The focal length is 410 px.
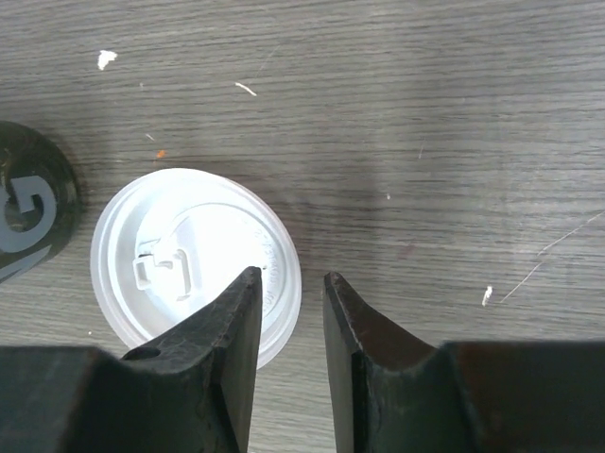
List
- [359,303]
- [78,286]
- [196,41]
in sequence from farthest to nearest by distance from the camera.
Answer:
[78,286] → [196,41] → [359,303]

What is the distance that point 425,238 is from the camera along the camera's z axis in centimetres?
15.9

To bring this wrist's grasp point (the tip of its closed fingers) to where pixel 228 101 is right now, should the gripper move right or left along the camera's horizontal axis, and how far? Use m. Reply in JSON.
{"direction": "left", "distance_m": 0.026}

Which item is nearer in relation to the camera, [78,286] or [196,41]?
[196,41]

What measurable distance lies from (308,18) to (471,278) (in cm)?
11.6

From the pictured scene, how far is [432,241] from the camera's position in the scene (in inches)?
6.24

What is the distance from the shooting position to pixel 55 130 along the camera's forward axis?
18.9 cm

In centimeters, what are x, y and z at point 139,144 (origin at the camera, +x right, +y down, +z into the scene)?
(-7.2, -3.6, 18.0)

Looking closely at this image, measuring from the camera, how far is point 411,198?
0.157m

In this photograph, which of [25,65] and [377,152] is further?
[25,65]

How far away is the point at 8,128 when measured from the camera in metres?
0.165

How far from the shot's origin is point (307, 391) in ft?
0.617

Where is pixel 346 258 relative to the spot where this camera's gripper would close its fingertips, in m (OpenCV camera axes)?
(0.022, -0.007, 0.020)

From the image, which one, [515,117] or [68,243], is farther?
[68,243]

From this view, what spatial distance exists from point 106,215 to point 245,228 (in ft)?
0.191

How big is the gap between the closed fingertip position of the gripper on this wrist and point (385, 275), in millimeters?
41

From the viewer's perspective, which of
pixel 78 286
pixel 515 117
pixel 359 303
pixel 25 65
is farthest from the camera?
pixel 78 286

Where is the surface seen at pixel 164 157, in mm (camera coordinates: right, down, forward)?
(-60, -30, 178)

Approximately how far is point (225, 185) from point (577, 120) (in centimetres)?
12.7

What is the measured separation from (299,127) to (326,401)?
123mm

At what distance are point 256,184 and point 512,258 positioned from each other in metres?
0.104

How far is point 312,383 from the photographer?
0.612ft

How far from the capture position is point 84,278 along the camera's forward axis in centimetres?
20.5

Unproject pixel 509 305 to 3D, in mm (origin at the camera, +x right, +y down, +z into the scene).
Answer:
(80, 30, 157)

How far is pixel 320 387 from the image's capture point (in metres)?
0.186

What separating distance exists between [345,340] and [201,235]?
0.354 ft

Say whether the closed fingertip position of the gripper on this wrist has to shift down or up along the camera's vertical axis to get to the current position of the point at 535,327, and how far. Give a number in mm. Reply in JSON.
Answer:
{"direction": "down", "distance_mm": 19}
